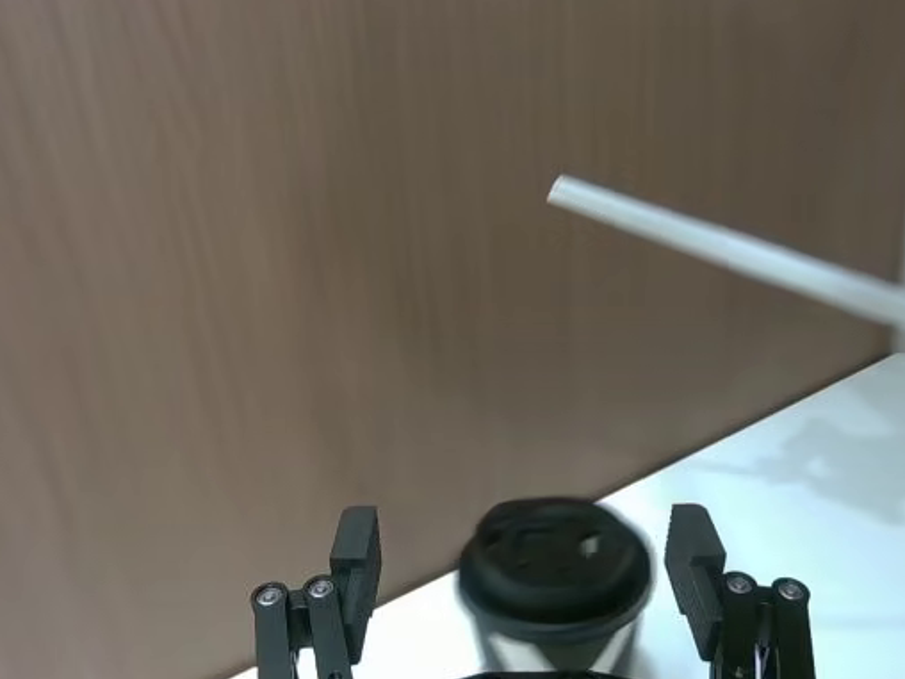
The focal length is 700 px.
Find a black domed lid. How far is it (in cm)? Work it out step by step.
Position in the image: (554, 569)
Endpoints: (458, 569), (649, 569)
Span in pixels = 649 - 458 = 191 px
True span ~ 8.3 cm
Depth = focal length * true span / span in pixels = 700 * 8.3 / 191 = 30.4 cm
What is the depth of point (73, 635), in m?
0.344
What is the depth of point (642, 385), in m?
0.544
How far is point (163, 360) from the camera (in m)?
0.335
